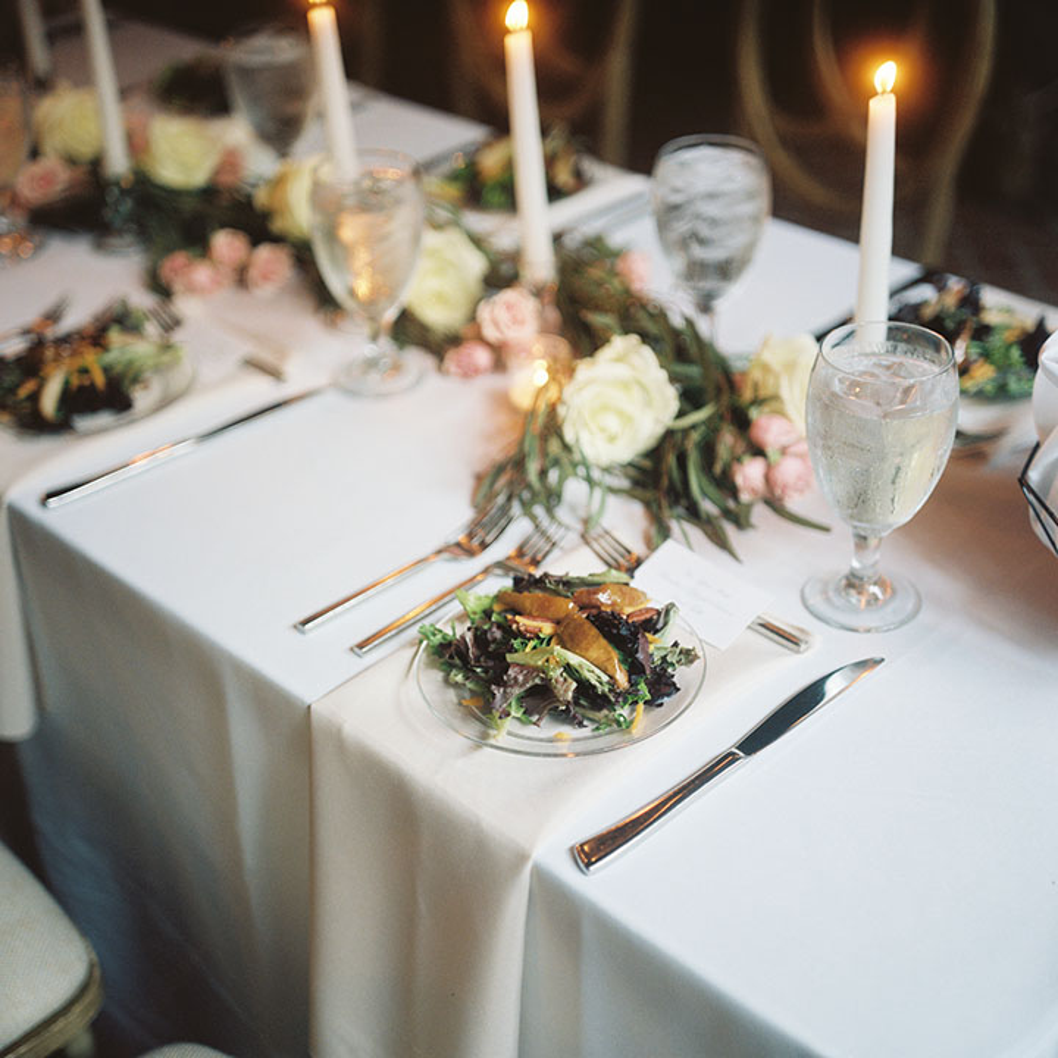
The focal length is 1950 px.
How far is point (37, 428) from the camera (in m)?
1.535
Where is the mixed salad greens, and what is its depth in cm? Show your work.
Location: (563, 653)
Endpoints: (428, 650), (695, 653)
Size in pixels = √((695 - 428)² + (653 - 650)²) = 267 px
Real size ≈ 16.0 cm
Depth = focal length × real size / size in pixels = 1950 × 16.0 / 267 = 116.9 cm
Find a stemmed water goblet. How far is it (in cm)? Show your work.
Location: (877, 457)
Endpoints: (857, 631), (892, 325)
Size in pixels = √((892 - 857)² + (631 - 325)²) = 308 px
Real size ≈ 18.8 cm
Depth = focal length × real size / size in pixels = 1950 × 18.8 / 308 = 119.0 cm
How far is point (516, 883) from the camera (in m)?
1.104
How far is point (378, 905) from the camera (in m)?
1.206
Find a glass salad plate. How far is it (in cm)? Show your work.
Location: (553, 726)
Endpoints: (432, 711), (697, 697)
Size in pixels = √((697 - 432)² + (711 - 697)²) = 265 px
Real size ≈ 15.7 cm
Depth = focal length × real size / size in pixels = 1950 × 15.7 / 265 = 115.5 cm
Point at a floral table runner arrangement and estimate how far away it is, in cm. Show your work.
Location: (468, 319)
Endpoints: (38, 125), (808, 478)
Size in pixels = √((808 - 38)² + (478 - 125)²) = 847 px
Real size ≈ 68.8 cm
Depth = focal length × real size / size in pixels = 1950 × 68.8 / 847 = 158.4 cm
